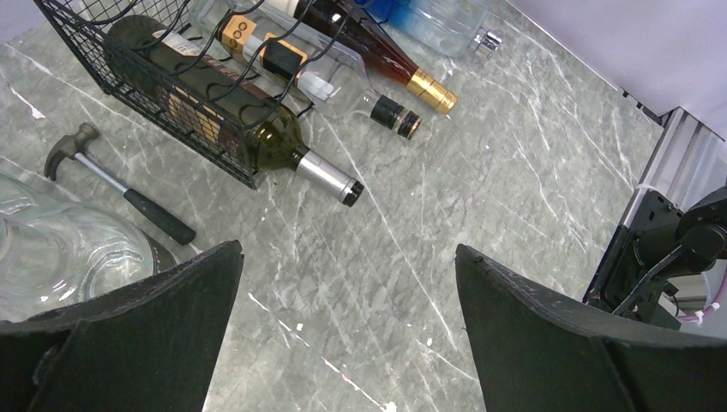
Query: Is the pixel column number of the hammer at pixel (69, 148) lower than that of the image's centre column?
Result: yes
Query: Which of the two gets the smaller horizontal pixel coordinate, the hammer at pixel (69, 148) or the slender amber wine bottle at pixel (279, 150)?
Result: the hammer
